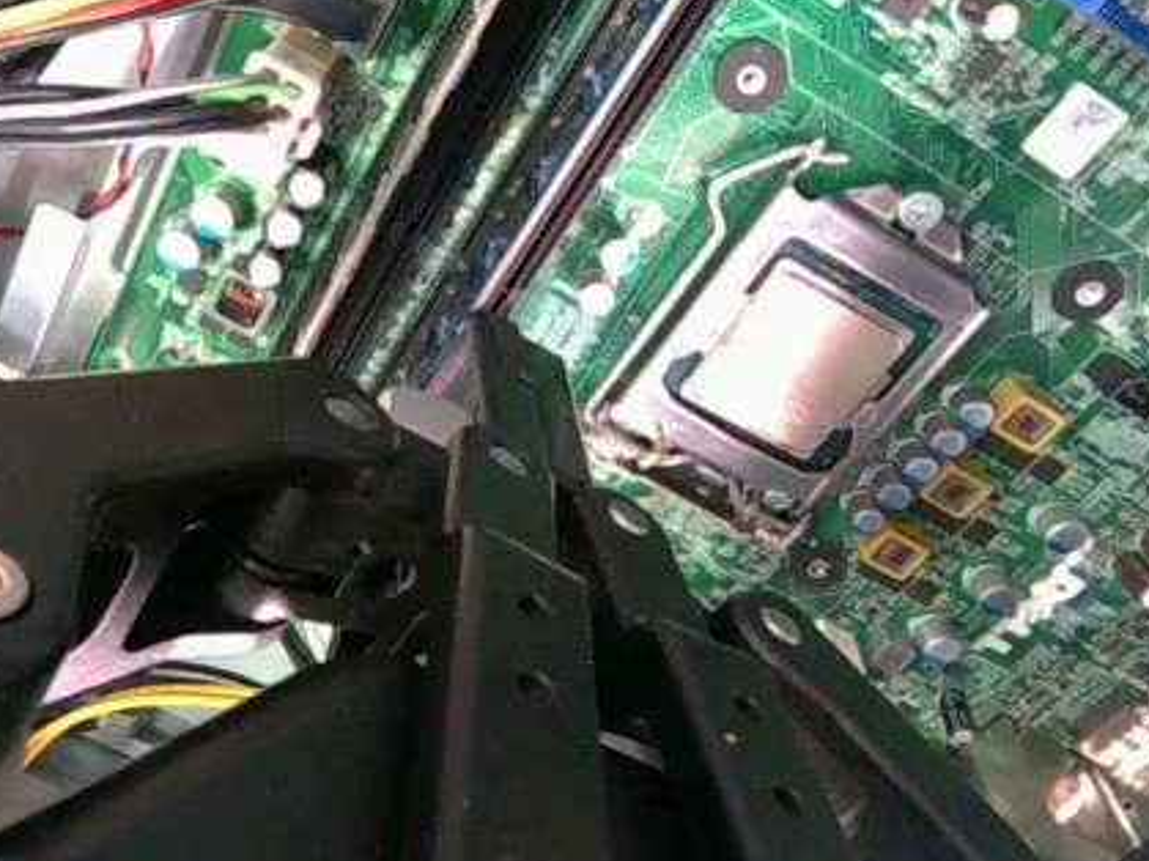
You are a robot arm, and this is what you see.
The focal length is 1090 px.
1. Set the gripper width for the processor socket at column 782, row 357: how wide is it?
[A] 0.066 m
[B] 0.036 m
A
